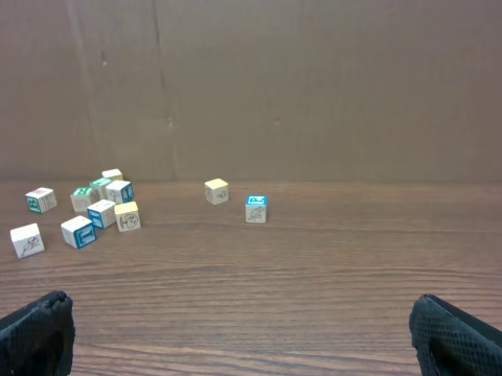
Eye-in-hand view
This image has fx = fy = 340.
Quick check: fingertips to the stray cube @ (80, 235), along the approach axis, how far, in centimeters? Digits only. 30.4
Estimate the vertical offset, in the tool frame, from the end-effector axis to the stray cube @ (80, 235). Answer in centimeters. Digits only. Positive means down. 17.2
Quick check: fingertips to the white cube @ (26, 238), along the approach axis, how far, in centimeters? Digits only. 28.7
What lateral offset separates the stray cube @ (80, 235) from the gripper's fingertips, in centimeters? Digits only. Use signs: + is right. -22.6
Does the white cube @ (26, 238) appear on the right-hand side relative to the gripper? no
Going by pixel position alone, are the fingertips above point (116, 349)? yes
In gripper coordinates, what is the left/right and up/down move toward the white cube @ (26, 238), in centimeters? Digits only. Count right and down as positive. (-28.6, 16.7)
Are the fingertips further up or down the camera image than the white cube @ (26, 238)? down
